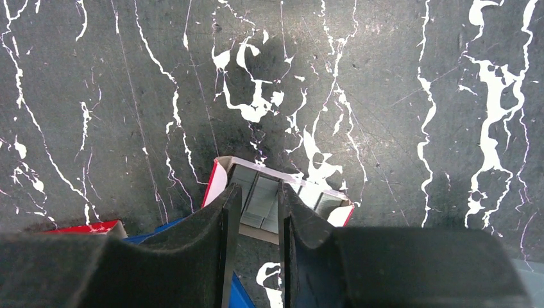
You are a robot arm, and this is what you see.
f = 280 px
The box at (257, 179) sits 0.6 cm from the gripper's fingertips.
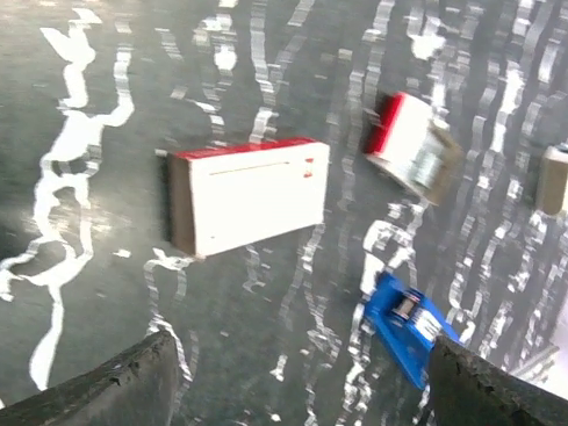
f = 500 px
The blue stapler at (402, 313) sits 17.5 cm from the gripper's fingertips.
